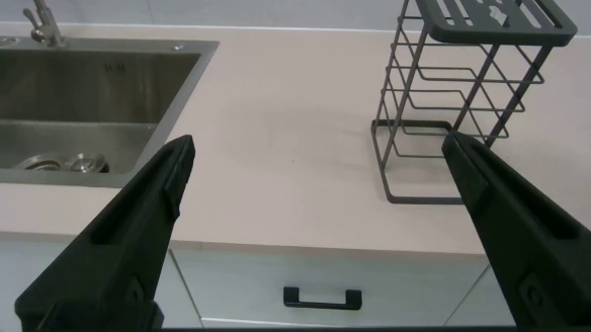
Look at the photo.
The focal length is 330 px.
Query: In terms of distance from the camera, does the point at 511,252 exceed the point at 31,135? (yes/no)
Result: No
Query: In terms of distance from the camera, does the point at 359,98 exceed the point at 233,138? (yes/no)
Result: Yes
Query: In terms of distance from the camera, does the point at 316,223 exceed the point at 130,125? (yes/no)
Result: No
